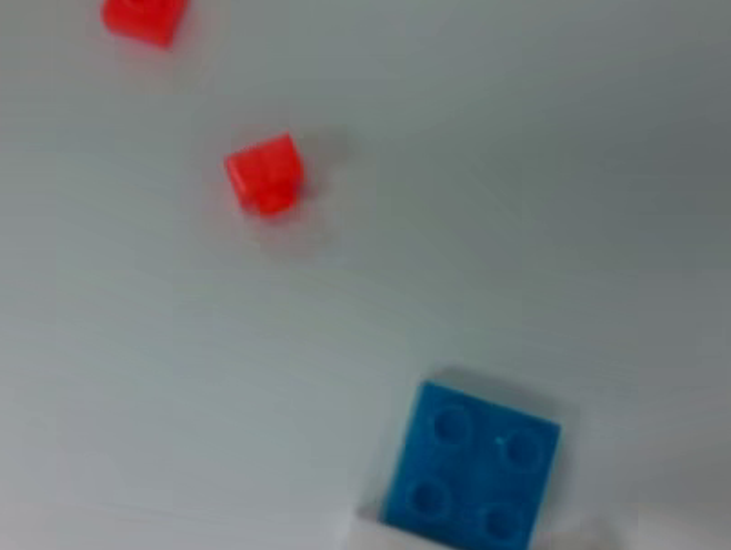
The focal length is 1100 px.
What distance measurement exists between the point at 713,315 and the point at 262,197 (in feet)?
0.35

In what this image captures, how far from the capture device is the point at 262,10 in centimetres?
26.5

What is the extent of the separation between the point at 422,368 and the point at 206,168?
69mm

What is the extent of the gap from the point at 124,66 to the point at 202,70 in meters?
0.02

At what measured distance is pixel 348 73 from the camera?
0.865ft

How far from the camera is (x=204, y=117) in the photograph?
259 mm

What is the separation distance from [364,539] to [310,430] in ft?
0.09

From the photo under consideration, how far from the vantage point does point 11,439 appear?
0.24 m

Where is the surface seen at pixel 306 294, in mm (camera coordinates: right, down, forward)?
(-14, 4, 254)

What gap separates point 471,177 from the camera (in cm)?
26.1

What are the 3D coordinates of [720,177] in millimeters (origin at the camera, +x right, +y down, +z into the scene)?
(83, -23, 264)

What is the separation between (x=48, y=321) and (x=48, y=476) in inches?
1.36

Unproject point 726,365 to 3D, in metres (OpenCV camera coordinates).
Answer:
(0.081, 0.020, 0.257)

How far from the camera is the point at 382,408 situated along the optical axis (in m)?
0.25

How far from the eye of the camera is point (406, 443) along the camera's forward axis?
23.9 centimetres

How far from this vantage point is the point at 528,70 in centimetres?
26.6

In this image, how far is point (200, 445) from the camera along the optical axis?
9.68 inches
